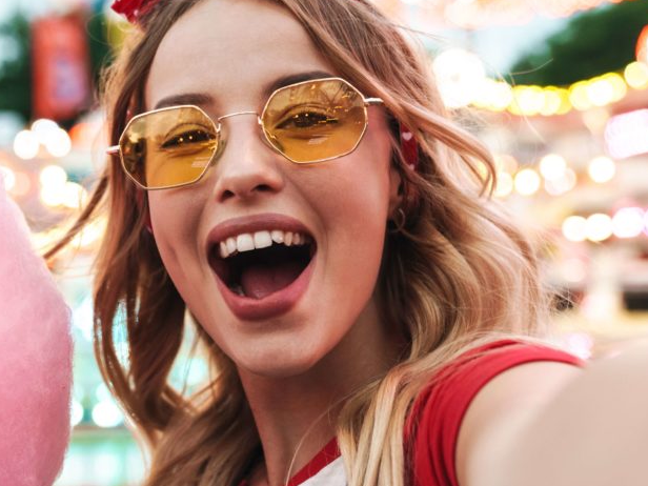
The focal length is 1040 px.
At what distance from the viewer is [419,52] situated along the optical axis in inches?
72.9

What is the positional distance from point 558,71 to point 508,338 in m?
36.1

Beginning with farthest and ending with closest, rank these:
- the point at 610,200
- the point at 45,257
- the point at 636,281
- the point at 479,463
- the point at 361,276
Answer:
1. the point at 610,200
2. the point at 636,281
3. the point at 45,257
4. the point at 361,276
5. the point at 479,463

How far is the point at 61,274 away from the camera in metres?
2.30

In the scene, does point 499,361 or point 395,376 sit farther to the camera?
point 395,376

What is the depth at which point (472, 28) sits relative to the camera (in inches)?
630

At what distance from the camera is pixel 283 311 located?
5.13ft

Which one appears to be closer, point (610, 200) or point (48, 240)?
point (48, 240)

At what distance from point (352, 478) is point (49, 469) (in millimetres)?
505

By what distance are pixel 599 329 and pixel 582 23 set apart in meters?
26.7

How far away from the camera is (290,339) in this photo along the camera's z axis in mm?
1558

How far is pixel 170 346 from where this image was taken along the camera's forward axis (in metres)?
2.18

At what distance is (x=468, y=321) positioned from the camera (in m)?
1.65

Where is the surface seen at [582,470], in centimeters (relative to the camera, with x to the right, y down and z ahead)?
(21, 18, 85)

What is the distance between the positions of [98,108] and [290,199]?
1.06 meters

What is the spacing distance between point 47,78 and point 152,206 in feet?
62.1

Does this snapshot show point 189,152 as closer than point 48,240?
Yes

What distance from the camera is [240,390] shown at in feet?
6.83

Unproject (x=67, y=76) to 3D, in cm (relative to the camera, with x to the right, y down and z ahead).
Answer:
(-495, -322, 1967)

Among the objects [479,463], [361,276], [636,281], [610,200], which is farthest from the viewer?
[610,200]

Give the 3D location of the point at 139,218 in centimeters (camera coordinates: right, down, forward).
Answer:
(-37, -5, 204)

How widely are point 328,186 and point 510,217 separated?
516mm

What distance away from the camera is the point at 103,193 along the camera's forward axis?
2.13 metres
